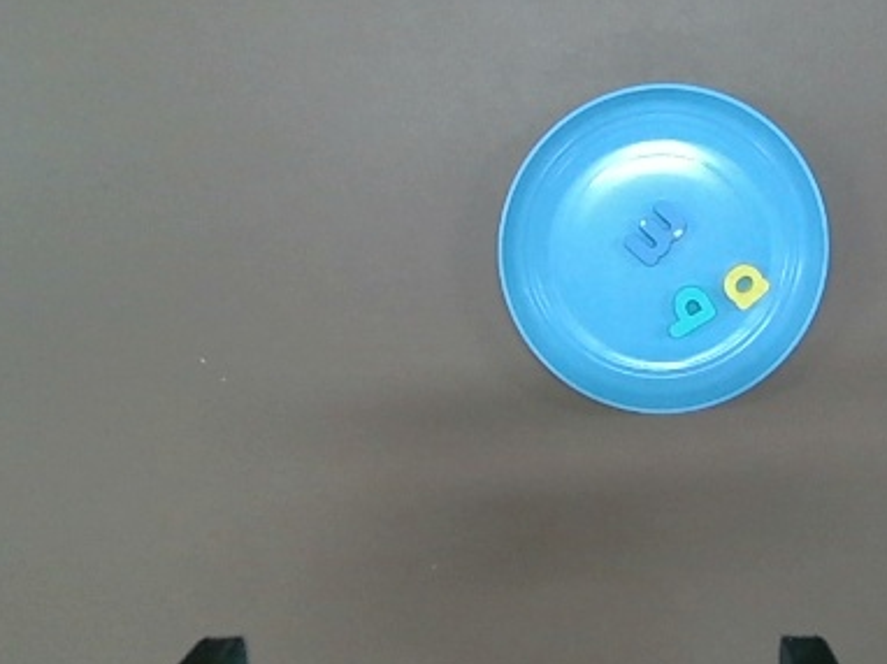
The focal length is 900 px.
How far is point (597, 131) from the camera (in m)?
0.54
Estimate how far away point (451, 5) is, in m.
0.55
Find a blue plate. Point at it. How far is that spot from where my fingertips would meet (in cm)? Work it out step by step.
Where the fingertips would meet: pixel (517, 656), depth ≈ 16.4 cm
Blue plate: pixel (662, 226), depth ≈ 55.3 cm
Forward = object depth - fingertip depth = 55.3 - 16.4 = 38.9 cm
Right of the fingertips ≈ 6.5 cm
Down from the fingertips ≈ -11.7 cm
Straight-line distance = sqrt(forward^2 + right^2 + down^2) = sqrt(38.9^2 + 6.5^2 + (-11.7)^2) = 41.1 cm
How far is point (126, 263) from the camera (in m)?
0.57
